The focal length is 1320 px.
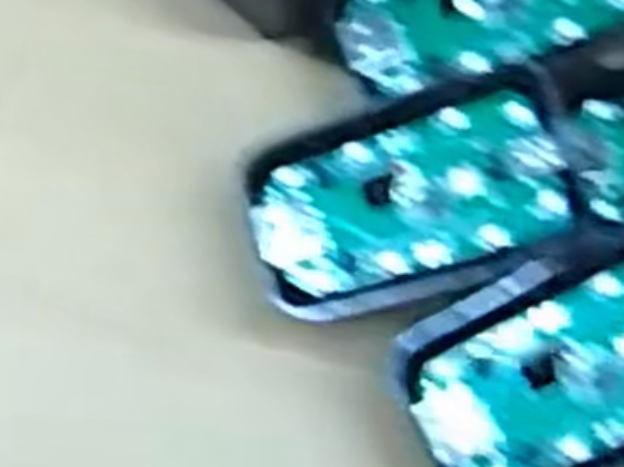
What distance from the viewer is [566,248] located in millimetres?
289

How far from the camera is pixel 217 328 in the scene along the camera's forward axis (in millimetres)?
303

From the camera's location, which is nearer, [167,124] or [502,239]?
[502,239]

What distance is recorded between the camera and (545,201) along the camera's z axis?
0.952 ft

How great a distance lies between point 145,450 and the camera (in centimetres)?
29.2

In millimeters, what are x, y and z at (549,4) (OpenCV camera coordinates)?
(54, -53, 313)

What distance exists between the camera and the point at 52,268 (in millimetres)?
303

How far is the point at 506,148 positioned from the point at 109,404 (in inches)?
4.11

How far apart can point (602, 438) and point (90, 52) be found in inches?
5.94

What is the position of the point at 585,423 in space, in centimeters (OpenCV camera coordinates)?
(5.6, 3.9, 28.1)

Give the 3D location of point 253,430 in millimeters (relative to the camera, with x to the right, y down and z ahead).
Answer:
(-13, 44, 296)

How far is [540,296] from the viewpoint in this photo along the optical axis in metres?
0.289

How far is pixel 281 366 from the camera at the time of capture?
0.302 m

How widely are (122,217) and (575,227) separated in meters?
0.102

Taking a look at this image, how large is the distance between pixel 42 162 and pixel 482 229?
0.344 feet

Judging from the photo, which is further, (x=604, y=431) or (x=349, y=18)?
(x=349, y=18)

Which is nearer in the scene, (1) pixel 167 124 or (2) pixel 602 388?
(2) pixel 602 388

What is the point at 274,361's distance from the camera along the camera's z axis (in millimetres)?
302

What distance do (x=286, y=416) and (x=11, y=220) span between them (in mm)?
79

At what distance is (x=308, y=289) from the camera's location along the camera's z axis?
29.1 centimetres

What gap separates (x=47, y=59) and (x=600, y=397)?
6.01 inches
